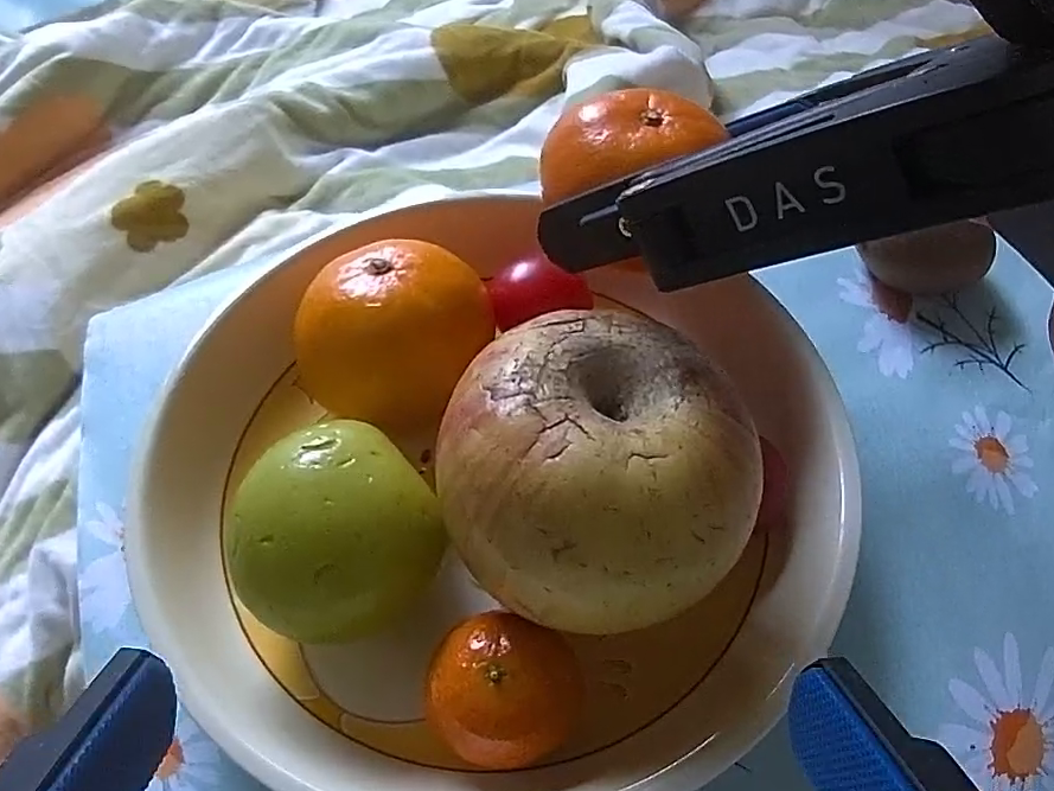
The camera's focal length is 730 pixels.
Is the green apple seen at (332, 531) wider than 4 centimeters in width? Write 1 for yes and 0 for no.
1
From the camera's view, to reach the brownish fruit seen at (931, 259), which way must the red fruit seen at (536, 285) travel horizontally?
Right
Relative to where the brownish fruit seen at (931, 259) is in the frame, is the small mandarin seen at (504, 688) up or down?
Down
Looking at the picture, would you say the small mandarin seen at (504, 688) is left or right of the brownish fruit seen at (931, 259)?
Left
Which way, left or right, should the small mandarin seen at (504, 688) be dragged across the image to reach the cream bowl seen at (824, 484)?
Right
